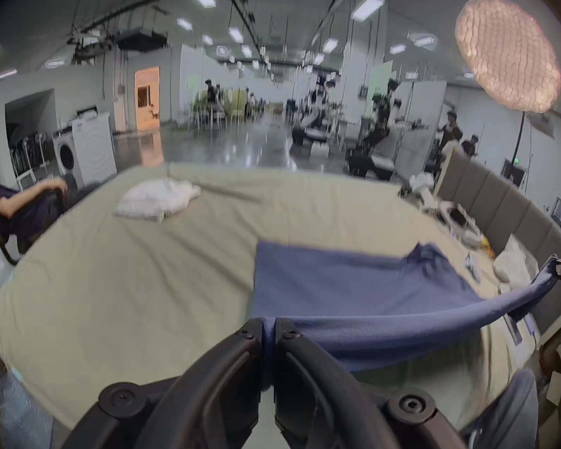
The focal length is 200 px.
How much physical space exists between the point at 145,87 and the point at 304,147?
5.99m

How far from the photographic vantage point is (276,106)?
600.3 centimetres

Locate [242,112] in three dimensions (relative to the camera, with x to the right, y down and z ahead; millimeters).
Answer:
(-1213, -3733, 5947)

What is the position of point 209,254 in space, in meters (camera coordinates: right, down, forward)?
(-0.167, 0.069, 0.450)

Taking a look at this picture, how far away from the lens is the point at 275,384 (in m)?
0.08

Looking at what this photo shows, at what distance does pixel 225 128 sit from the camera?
5.00 m

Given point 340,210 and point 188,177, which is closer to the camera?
point 340,210

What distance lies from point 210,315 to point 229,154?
3.03m

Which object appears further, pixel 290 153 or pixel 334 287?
pixel 290 153

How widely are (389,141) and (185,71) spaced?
6.38m

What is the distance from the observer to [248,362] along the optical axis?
0.242ft

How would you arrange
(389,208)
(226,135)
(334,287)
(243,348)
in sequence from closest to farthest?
(243,348) → (334,287) → (389,208) → (226,135)

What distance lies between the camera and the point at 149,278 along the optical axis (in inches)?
14.20

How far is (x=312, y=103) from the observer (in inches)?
136.87

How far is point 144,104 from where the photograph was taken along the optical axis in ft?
16.52

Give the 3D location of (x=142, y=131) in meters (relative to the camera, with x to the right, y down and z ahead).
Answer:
(-4.340, -3.061, 4.972)

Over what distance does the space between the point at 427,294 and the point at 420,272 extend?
7.7cm

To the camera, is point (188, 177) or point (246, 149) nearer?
point (188, 177)

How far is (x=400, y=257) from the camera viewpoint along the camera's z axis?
52.6 cm

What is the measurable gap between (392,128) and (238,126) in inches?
168.72

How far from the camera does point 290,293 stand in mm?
385

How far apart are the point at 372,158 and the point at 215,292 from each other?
2.70 meters

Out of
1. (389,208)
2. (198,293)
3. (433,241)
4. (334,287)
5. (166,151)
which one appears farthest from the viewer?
(166,151)
